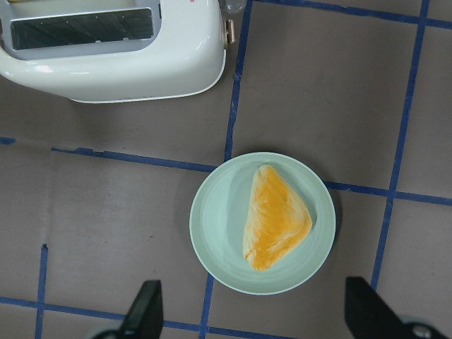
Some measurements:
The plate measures 0.201 meters across.
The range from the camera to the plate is 0.464 meters.
